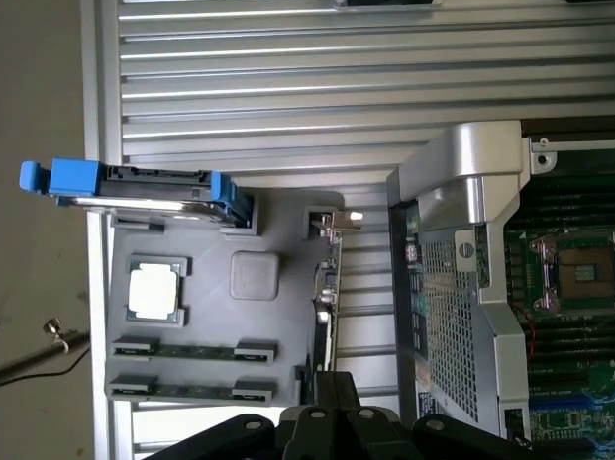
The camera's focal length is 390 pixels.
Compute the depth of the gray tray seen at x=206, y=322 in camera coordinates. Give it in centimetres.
36.7

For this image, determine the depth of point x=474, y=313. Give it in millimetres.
231

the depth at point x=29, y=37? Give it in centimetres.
126.2

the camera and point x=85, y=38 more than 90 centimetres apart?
No.

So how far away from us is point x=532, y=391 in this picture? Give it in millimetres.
356

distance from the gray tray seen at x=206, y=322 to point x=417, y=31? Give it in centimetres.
35.6

